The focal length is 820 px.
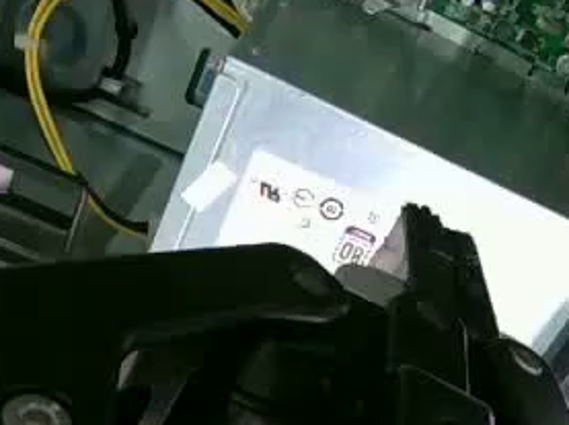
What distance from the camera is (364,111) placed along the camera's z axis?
8.57 inches

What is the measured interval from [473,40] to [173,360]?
0.899ft

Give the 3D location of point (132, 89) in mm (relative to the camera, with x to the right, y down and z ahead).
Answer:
(-66, -54, 378)

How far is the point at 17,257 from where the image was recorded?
0.239m

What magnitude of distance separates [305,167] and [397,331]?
0.112m

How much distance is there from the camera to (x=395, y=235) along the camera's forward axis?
0.521ft

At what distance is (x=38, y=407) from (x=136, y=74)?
1.025ft

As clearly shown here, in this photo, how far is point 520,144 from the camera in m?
0.257

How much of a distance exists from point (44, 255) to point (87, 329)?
0.160m

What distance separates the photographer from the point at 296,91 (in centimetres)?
21.1

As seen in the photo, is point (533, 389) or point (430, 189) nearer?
point (533, 389)

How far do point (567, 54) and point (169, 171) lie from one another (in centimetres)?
17.9

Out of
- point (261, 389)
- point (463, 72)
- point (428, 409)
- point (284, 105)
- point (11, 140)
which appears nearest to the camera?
point (428, 409)

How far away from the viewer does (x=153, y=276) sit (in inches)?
4.06

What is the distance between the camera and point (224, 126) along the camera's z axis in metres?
0.217

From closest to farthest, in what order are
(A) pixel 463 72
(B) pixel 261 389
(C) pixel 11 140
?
(B) pixel 261 389 < (A) pixel 463 72 < (C) pixel 11 140

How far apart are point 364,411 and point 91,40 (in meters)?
0.303

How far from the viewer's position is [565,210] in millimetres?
222

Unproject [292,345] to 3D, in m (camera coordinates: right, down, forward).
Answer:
(0.001, 0.019, 0.113)

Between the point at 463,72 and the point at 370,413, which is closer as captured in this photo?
the point at 370,413

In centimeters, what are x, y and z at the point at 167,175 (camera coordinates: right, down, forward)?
(-5.1, -1.5, 37.1)

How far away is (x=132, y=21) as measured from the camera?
365 millimetres

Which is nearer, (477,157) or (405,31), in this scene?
(477,157)
